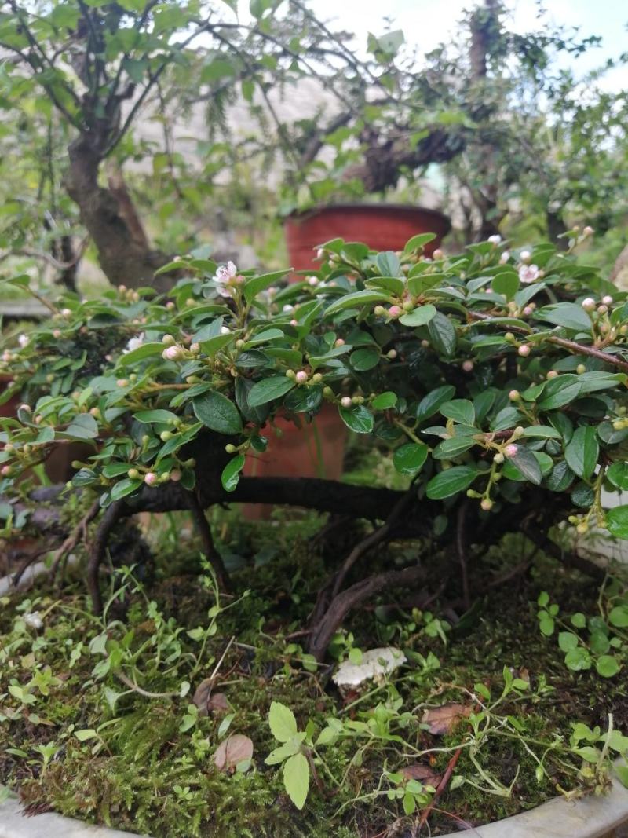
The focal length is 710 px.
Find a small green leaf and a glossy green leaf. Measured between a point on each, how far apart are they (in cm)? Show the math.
Small green leaf: at (355, 300), depth ≈ 29.0 cm
Glossy green leaf: at (450, 482), depth ≈ 30.5 cm
Gap in the image plane ≈ 8.7 cm
Depth gap = 30.5 - 29.0 = 1.5 cm
Total distance = √(gap in the image plane² + depth gap²) = √(8.7² + 1.5²) = 8.8 cm
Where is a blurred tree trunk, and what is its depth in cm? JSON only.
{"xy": [111, 222], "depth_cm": 58.9}
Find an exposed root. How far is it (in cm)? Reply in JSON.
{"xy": [354, 601], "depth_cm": 36.8}
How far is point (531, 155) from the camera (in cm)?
54.3
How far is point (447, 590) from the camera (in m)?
0.412
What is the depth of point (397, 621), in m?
0.391
